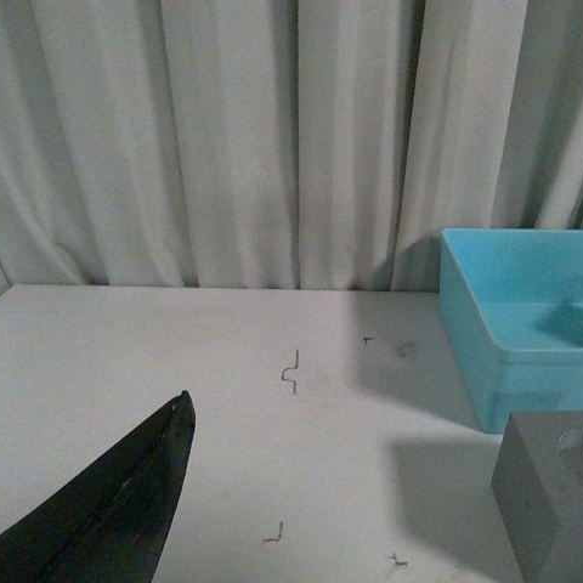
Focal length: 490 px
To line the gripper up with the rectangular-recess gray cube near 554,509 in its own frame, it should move 115 mm right and 173 mm down.
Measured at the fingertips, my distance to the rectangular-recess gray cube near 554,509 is 230 mm.
